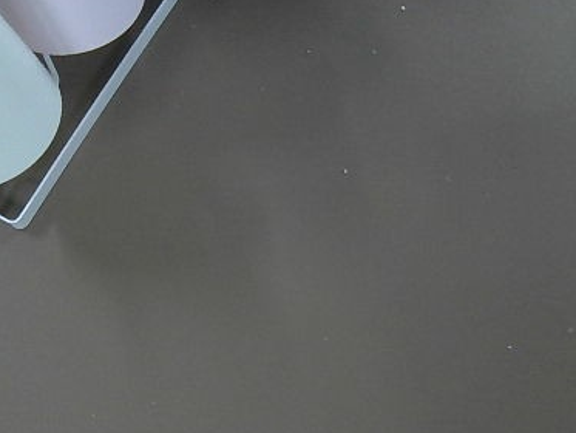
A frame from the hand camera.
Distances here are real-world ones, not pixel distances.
Report the point-to-point distance between pixel (335, 351) and pixel (321, 365).
1.1 centimeters.
Find the distance between pixel (331, 362) and the camera.
A) 95.4 centimeters B) 60.9 centimeters C) 24.9 centimeters D) 38.9 centimeters
D
From the camera, how far is pixel (335, 351)?
A) 39.1 centimeters B) 21.8 centimeters
A
How much distance separates the camera from pixel (321, 365)?
A) 17.9 centimeters B) 38.9 centimeters C) 8.2 centimeters D) 3.8 centimeters
B
